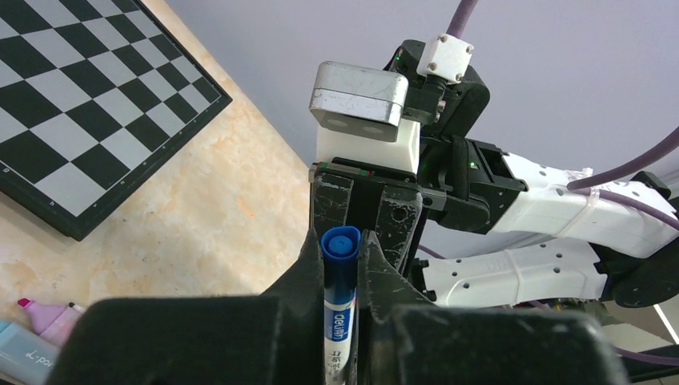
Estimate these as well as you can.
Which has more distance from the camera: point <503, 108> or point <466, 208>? point <503, 108>
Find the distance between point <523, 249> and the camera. 424 mm
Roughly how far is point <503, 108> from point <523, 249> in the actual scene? 300 mm
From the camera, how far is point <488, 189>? 274 mm
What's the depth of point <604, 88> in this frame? 577 mm
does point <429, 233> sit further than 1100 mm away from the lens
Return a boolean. false
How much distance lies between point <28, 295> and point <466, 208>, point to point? 325 mm
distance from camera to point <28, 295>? 243 mm
